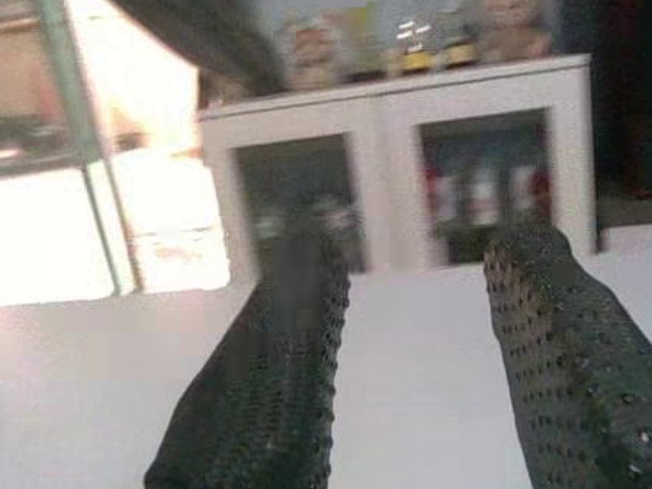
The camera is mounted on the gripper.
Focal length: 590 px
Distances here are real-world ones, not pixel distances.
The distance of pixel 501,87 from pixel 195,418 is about 97.4 cm.
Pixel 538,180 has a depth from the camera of 102.1 cm.
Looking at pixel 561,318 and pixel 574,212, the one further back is pixel 574,212.
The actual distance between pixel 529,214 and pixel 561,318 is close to 103.7 cm.
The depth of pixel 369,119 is 101.1 cm.
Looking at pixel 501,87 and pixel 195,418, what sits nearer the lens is pixel 195,418.
